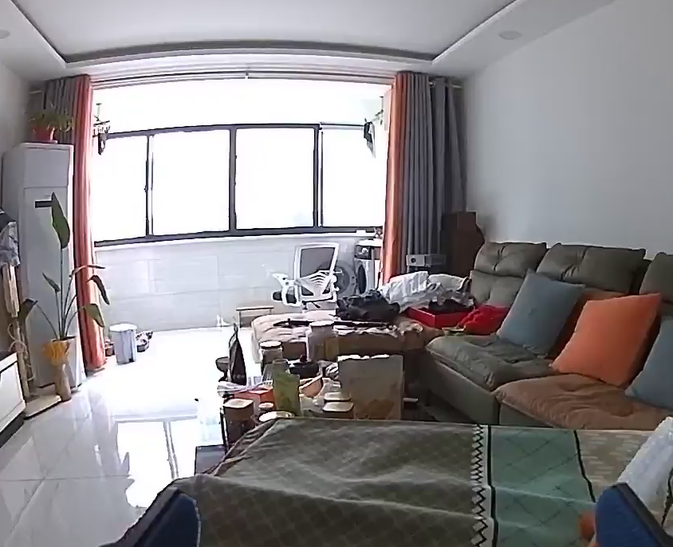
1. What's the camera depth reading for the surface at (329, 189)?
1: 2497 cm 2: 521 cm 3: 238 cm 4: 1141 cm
2
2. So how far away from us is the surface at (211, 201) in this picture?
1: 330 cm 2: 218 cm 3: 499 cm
3
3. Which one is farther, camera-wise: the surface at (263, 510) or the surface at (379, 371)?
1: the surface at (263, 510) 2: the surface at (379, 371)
2
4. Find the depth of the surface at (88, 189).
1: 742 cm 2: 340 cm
2
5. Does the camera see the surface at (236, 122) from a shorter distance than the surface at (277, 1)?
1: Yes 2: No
2
